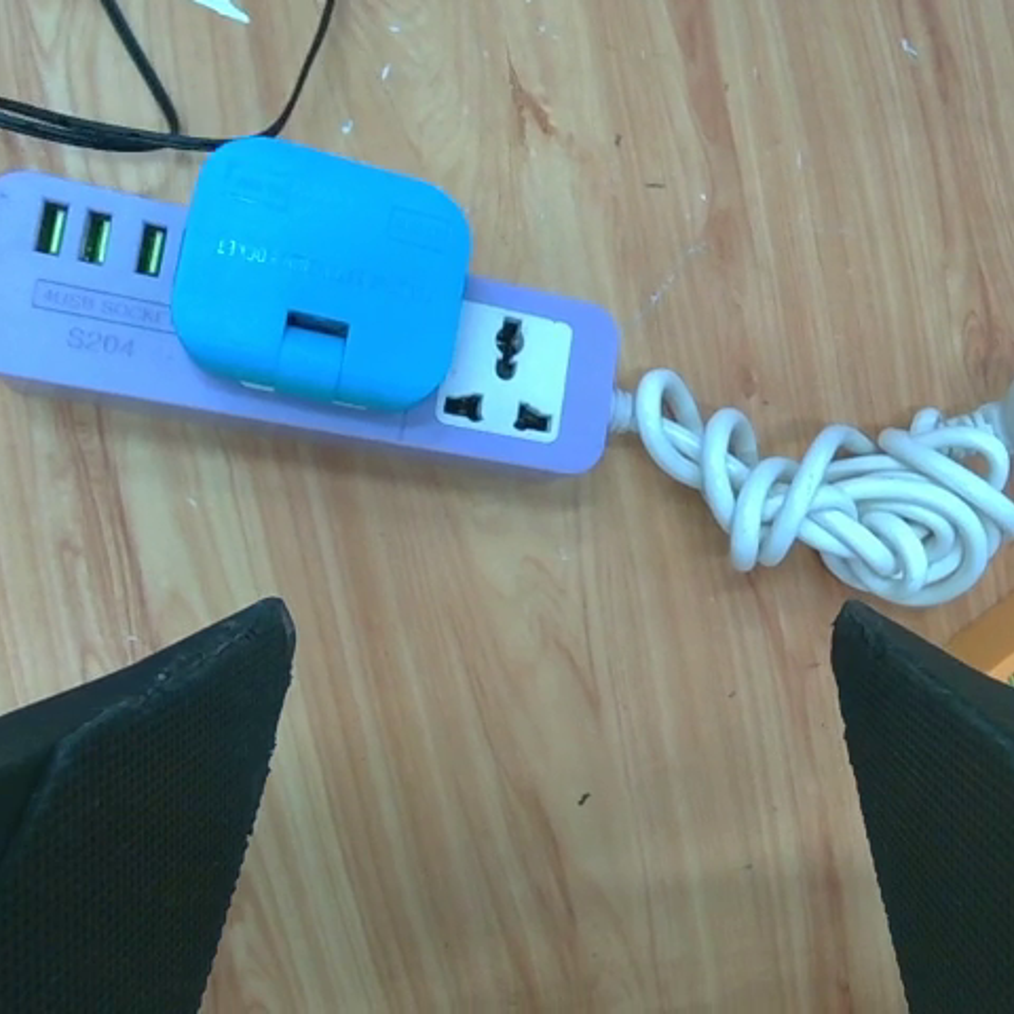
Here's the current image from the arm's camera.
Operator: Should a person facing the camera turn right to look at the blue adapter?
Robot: Yes
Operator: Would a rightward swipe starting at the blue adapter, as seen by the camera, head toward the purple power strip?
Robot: No
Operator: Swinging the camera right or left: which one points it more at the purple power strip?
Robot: Left
